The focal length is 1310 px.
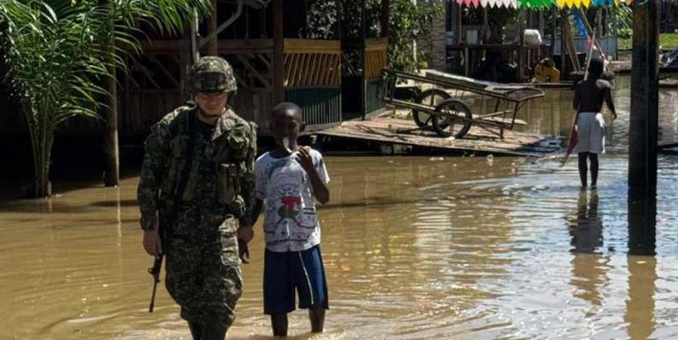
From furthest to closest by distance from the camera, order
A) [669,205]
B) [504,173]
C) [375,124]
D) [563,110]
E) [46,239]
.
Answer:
[563,110]
[375,124]
[504,173]
[669,205]
[46,239]

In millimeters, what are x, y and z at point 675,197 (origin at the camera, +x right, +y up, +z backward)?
(3685, -301, -14441)

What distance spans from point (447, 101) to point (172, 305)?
11679mm

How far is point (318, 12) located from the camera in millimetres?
21445

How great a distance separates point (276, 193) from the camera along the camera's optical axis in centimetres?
759

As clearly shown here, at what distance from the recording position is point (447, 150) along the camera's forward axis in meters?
19.1

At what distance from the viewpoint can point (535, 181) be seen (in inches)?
632

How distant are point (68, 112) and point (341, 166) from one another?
4880 millimetres

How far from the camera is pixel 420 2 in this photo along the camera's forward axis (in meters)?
30.4

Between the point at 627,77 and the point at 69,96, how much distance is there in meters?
27.0

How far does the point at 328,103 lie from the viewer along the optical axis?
20169 mm

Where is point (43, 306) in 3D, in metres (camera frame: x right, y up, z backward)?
(-2.00, -0.92, -8.81)

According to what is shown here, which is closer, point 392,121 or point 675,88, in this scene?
point 392,121

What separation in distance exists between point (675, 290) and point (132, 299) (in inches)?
150

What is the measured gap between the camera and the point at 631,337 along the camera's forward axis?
25.5 ft

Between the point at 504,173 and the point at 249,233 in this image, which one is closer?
the point at 249,233

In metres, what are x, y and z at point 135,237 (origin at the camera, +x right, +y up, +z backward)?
(-1.84, -0.61, -11.78)

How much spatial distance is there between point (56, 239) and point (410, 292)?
12.7ft

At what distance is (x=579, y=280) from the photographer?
31.8 ft

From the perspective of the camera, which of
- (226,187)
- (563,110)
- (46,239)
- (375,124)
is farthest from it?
(563,110)

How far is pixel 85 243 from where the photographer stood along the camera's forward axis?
11.4 m

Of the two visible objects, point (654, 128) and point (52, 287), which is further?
point (654, 128)

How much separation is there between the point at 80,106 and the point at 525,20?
27262mm
